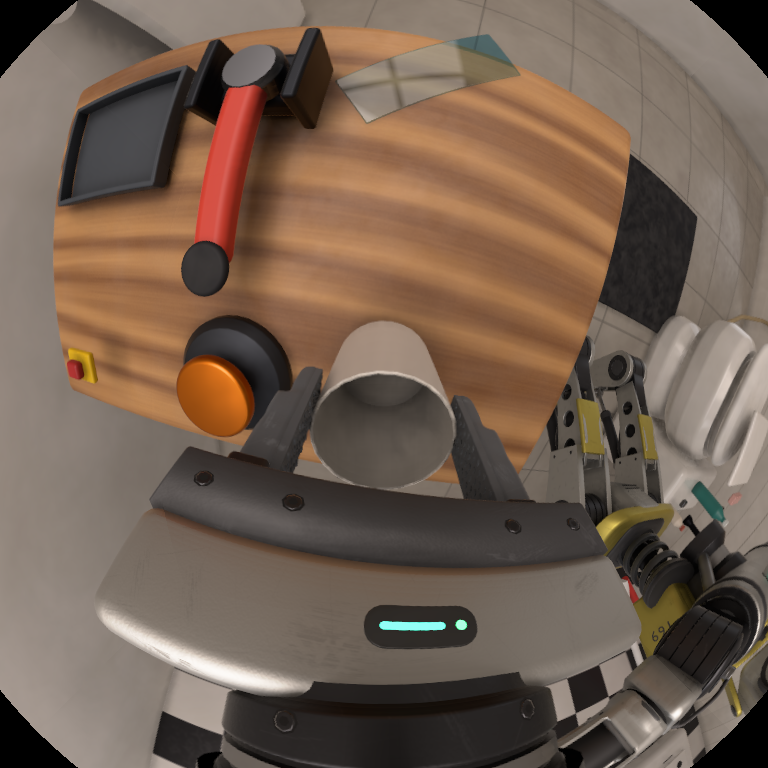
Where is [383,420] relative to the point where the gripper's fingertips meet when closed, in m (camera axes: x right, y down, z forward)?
(-0.001, 0.018, 0.052)

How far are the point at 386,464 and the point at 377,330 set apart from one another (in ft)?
0.257

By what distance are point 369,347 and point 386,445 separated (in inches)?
2.58

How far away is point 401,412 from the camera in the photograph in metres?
0.208

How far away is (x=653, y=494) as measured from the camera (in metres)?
0.472

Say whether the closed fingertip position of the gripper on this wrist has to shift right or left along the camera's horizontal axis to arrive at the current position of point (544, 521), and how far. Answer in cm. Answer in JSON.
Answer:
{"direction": "right", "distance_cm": 4.0}

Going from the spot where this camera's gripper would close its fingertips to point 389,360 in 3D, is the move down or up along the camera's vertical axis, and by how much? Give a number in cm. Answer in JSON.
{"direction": "up", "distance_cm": 1.8}

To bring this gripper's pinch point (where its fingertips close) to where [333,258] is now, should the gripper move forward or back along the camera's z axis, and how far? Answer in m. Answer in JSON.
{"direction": "forward", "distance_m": 0.050}

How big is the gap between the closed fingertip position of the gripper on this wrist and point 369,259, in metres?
0.111

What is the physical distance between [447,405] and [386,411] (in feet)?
0.308

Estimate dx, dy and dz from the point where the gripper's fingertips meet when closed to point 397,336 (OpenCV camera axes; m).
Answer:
(0.007, -0.034, 0.013)

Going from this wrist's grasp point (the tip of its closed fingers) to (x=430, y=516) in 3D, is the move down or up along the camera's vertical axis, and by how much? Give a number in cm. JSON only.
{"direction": "down", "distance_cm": 2.2}

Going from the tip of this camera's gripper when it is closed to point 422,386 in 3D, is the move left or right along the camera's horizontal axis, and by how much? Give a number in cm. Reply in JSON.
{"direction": "right", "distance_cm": 2.7}

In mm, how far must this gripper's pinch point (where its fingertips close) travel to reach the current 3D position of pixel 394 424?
50

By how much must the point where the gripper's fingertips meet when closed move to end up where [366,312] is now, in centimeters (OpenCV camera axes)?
(-1.4, -6.2, 6.8)

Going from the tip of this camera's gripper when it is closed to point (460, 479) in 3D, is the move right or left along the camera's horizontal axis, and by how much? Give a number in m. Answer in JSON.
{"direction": "right", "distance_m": 0.031}

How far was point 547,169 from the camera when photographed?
0.164 meters

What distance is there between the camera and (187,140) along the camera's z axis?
0.483 feet

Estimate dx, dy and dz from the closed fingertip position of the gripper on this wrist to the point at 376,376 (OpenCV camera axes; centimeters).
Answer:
(-0.6, -1.3, 5.7)

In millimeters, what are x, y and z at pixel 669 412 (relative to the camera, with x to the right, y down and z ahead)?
(1265, 126, 872)
